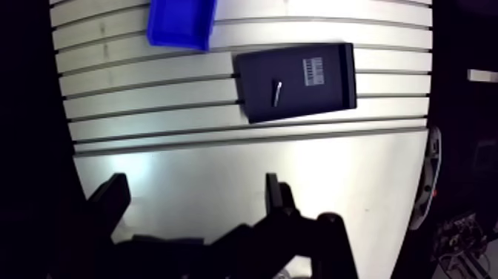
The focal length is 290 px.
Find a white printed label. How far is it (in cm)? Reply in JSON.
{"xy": [313, 63], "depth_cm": 49.6}
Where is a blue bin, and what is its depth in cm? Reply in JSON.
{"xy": [180, 18], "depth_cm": 46.0}
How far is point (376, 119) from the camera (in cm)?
55.5
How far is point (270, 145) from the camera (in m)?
0.550
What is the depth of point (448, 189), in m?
1.791
